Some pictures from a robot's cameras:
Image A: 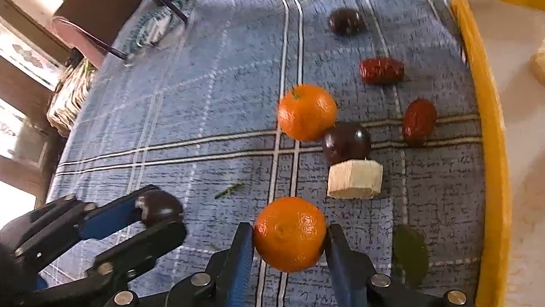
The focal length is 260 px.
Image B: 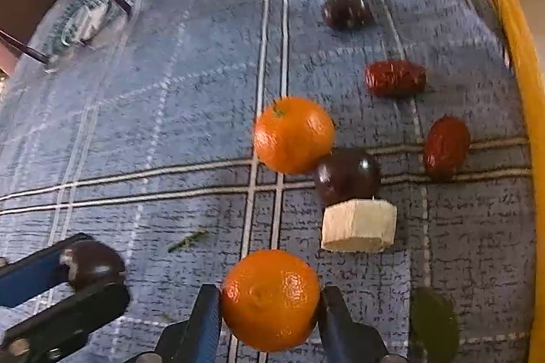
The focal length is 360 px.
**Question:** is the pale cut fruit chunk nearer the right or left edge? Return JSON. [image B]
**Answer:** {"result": "right"}

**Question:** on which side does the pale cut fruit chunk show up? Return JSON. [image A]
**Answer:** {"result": "right"}

